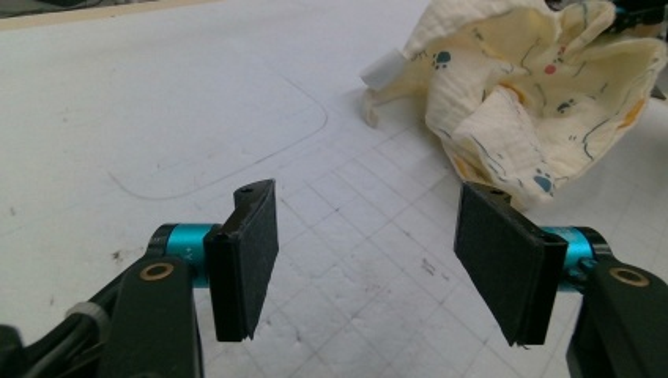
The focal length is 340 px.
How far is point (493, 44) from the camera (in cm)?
23.7
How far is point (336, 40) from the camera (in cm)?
34.6
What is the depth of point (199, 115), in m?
0.231
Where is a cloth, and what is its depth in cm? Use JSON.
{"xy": [520, 87], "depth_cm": 25.0}
